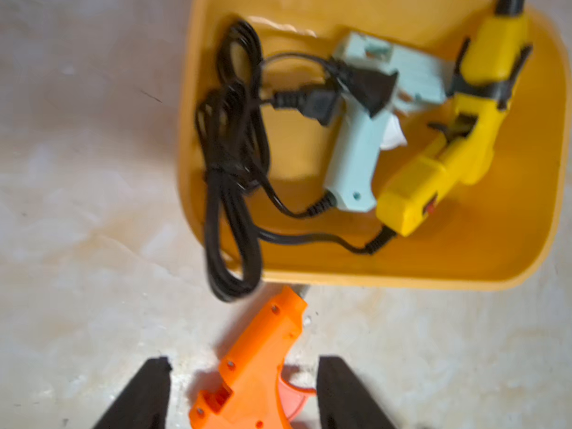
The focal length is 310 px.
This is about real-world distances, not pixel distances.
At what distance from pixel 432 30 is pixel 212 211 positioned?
0.649ft

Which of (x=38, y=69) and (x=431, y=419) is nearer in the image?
(x=38, y=69)

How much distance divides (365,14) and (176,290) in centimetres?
20.8

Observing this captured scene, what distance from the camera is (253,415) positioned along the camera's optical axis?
20.6 cm

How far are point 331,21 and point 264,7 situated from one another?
0.05 m

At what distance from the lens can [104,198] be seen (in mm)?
178

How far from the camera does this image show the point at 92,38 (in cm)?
16.8

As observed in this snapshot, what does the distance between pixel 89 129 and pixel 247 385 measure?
177 millimetres

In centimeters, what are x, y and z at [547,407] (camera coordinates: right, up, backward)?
(24.5, -17.1, -35.0)

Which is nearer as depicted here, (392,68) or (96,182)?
(96,182)

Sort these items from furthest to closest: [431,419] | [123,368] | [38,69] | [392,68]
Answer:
[431,419]
[392,68]
[123,368]
[38,69]

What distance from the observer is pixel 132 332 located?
0.19 metres

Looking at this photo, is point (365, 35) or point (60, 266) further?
point (365, 35)

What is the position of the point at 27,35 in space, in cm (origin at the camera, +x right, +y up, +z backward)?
(-14.7, 9.5, -15.4)

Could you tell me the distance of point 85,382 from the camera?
18.5cm

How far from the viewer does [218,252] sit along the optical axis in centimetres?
12.8

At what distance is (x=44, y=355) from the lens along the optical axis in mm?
174

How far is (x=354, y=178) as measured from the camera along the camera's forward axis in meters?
0.21

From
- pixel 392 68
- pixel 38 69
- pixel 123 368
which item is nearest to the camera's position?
pixel 38 69

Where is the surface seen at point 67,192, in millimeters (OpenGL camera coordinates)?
(-130, 12, -170)

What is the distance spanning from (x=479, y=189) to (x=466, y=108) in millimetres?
73

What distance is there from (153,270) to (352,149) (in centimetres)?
14.8

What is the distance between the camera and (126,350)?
19.2 cm
